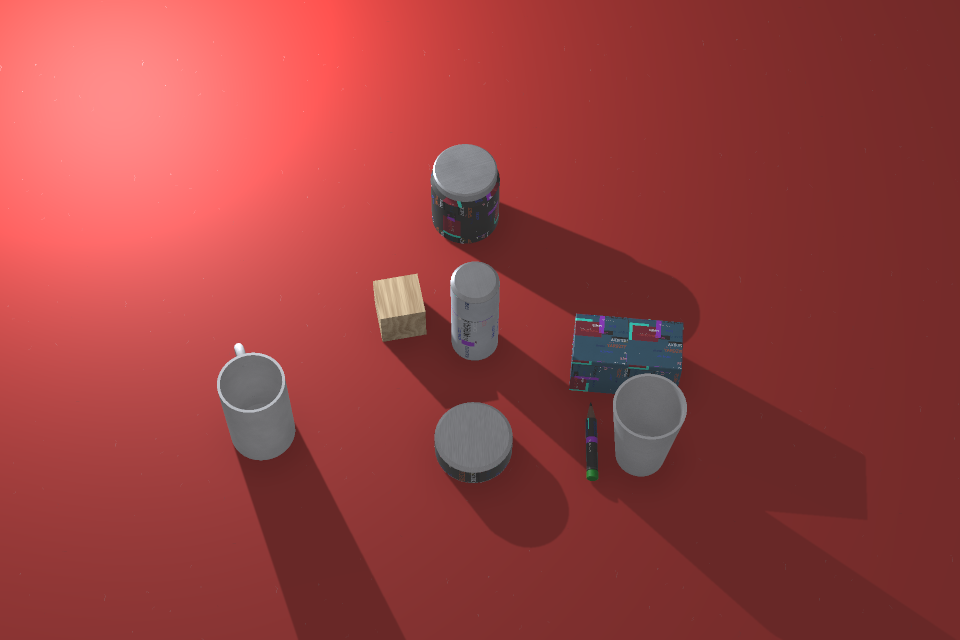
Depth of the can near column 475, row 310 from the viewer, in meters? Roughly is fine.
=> 1.7
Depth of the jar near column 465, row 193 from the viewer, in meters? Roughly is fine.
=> 1.8
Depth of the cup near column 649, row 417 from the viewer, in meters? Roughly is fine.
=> 1.7
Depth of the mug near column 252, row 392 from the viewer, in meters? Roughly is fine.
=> 1.8
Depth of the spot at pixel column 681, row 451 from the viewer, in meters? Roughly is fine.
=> 1.8
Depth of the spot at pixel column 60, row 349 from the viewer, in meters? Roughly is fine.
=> 1.8
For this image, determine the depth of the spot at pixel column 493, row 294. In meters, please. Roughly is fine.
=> 1.7
